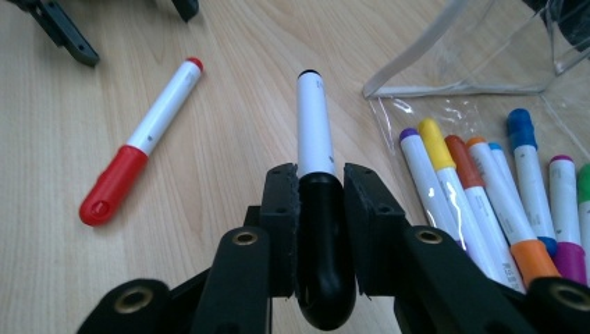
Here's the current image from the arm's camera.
Operator: Taking depth into account, what's the distance between the spot at x=567, y=86 and the spot at x=518, y=216 (centimetres)?
Robot: 22.6
Operator: Given 61 cm, is the spot at x=567, y=86 nearer the camera than that? Yes or no?
Robot: yes
Operator: Give me the depth of the spot at x=525, y=226. (in centimetres)
Robot: 19.3
Operator: Camera distance of the spot at x=451, y=240 (centimetres)?
Robot: 6.7
